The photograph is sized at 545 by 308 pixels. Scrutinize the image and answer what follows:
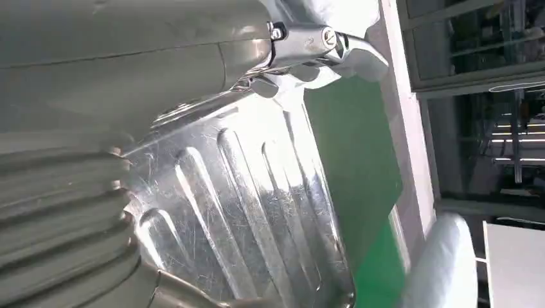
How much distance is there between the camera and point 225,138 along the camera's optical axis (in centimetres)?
23.5

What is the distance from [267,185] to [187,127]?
10.1cm

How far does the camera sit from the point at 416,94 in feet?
7.178

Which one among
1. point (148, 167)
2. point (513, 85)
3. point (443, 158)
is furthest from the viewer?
point (443, 158)

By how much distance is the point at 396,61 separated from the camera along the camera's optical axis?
2123 millimetres

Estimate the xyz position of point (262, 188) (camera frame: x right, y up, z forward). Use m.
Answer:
(-0.014, -0.032, 0.267)

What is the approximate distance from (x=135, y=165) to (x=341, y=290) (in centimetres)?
29.5

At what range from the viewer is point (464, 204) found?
2148 mm

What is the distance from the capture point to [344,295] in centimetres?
34.9

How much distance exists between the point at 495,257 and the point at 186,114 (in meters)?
2.485

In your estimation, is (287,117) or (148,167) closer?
(148,167)

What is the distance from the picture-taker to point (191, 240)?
20.7cm

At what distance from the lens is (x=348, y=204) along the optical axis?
48.7 centimetres

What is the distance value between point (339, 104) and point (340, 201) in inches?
6.48

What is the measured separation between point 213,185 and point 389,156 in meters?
0.519

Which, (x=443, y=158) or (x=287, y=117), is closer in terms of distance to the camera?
(x=287, y=117)

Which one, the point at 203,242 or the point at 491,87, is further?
the point at 491,87

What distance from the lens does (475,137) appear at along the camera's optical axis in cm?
285.4

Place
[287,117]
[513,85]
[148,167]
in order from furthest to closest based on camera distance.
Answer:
[513,85] > [287,117] > [148,167]

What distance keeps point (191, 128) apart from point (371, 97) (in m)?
0.456

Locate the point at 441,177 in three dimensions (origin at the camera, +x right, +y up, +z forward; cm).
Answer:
(143.5, -19.9, 239.4)

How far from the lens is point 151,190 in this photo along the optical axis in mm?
185

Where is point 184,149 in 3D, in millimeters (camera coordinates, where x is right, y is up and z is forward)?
(-69, 4, 206)
